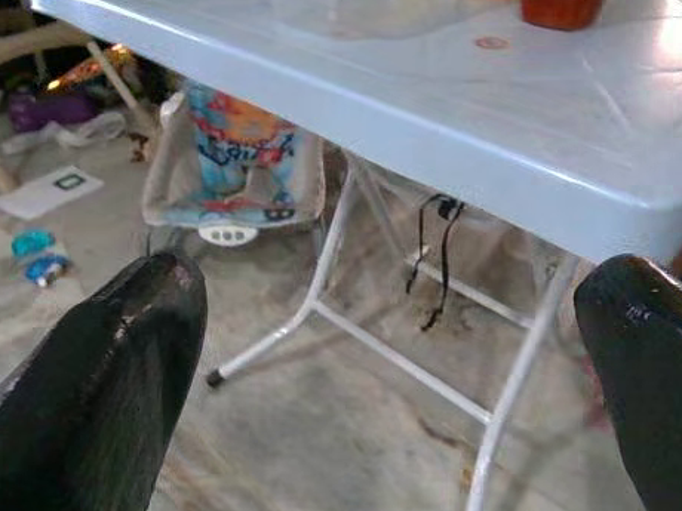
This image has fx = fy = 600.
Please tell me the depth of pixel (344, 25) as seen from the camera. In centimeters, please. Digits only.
46
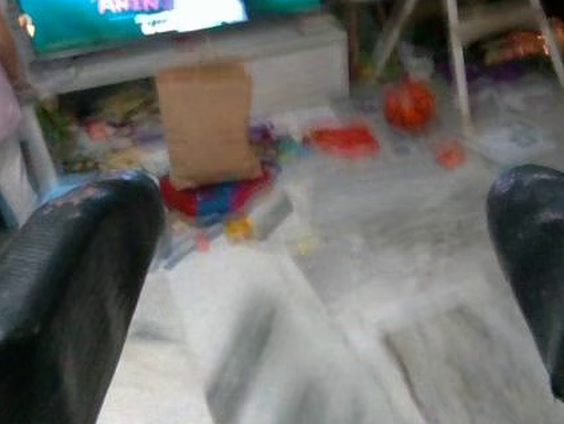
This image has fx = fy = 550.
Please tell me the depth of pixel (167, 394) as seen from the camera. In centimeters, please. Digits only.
106
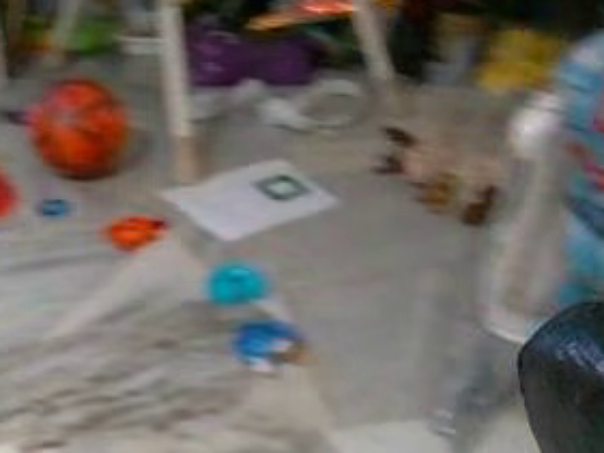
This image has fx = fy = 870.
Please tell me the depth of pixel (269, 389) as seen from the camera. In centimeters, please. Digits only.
115
